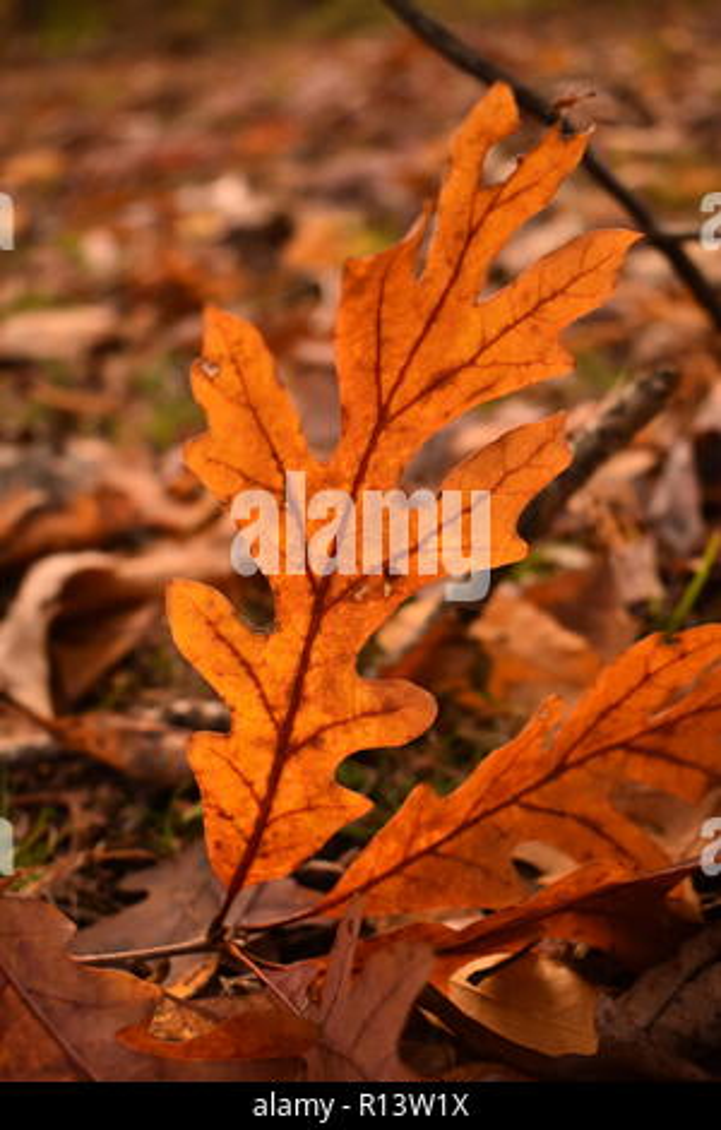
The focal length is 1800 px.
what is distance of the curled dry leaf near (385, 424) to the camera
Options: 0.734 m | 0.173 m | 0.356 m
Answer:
0.356 m
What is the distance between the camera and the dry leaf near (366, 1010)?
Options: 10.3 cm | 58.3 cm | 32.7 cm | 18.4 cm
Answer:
32.7 cm
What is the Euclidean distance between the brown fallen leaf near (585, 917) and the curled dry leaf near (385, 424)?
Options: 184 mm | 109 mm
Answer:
109 mm
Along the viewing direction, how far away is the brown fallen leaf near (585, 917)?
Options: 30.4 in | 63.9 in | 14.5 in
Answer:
14.5 in
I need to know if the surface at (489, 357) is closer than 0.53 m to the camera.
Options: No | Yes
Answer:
Yes
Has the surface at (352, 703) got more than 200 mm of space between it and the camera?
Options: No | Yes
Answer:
Yes
